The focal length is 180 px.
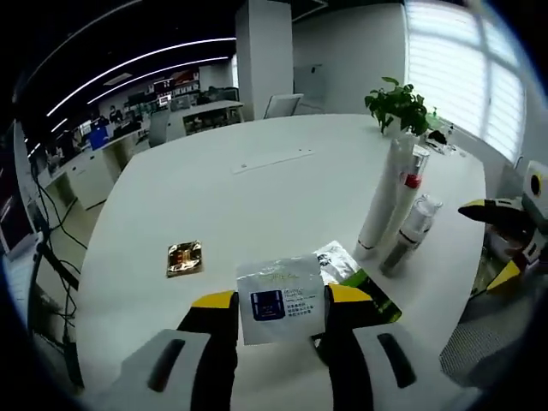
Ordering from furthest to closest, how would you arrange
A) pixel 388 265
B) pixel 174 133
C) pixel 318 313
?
pixel 174 133 > pixel 388 265 > pixel 318 313

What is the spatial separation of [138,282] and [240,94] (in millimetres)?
3252

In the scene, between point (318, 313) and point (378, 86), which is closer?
point (318, 313)

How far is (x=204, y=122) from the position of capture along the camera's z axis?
294.2 cm

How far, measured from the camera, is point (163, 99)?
3.51 metres

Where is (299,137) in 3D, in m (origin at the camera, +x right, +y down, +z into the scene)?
(0.087, -0.278, 0.707)

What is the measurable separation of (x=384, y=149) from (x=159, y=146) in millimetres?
1086

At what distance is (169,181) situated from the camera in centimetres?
46.5

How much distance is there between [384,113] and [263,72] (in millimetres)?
2302

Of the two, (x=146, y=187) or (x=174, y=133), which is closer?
(x=146, y=187)

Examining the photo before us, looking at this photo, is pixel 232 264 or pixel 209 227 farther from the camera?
pixel 209 227

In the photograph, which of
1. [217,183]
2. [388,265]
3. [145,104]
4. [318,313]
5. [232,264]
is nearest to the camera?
[318,313]

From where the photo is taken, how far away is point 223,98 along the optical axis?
3.26 metres

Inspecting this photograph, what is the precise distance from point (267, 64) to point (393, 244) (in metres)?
2.99

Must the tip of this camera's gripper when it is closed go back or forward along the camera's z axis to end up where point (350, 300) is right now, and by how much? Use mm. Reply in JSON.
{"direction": "back", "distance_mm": 44}

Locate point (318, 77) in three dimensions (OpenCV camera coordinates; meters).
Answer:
(0.725, -2.313, 2.644)

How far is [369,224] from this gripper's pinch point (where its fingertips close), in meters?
0.15

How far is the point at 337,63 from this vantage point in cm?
218.2

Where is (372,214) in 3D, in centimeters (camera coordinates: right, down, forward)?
(11.6, 1.2, 20.3)

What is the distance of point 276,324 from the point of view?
3.55 inches

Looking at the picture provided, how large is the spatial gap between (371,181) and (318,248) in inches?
10.49

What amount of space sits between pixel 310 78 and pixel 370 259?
11.776ft

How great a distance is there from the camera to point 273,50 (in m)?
2.06

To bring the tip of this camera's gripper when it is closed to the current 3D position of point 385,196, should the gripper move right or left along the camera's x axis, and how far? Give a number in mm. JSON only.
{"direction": "right", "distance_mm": 121}

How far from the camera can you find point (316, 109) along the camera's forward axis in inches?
119.95

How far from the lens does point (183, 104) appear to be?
2.57 meters

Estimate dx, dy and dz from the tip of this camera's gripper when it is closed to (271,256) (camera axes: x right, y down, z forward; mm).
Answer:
(-7, 28, 143)
